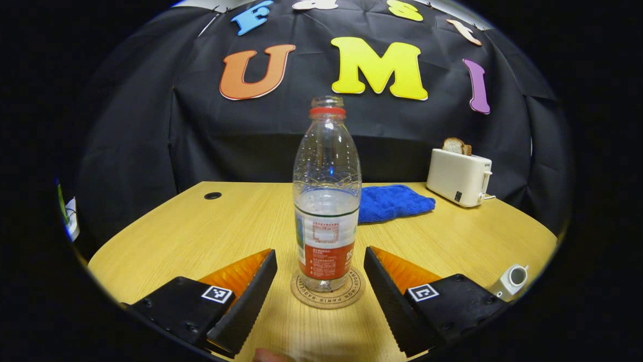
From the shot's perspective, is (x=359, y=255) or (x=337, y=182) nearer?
(x=337, y=182)

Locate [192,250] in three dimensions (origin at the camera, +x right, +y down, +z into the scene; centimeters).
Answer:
(-19.6, 11.9, 18.6)

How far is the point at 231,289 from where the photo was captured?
0.246 feet

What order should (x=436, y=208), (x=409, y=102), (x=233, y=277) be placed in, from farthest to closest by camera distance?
(x=409, y=102), (x=436, y=208), (x=233, y=277)

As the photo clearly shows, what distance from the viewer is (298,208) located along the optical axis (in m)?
0.121

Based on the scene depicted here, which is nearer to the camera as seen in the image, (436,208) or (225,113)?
(436,208)

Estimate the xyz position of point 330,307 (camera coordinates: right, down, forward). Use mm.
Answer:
(8, 134, 119)

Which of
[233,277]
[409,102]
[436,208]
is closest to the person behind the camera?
[233,277]

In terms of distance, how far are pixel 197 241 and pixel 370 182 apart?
0.494 metres

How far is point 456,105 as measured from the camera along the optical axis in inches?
16.02

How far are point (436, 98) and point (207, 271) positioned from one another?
2.422 feet

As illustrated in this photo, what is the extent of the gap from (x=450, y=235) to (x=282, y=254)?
28.3 cm

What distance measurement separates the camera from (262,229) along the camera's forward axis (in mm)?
267

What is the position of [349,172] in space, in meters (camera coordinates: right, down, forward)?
(0.019, -0.006, 0.114)

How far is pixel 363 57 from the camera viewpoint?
1.337 feet

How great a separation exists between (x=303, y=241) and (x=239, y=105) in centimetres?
53.5

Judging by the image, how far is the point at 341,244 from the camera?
0.394 ft

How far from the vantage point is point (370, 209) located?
1.035 ft

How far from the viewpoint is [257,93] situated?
0.457 metres

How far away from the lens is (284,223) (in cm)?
29.1

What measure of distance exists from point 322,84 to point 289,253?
50.4 centimetres

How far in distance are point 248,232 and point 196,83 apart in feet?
2.172

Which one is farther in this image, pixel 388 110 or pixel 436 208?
pixel 388 110
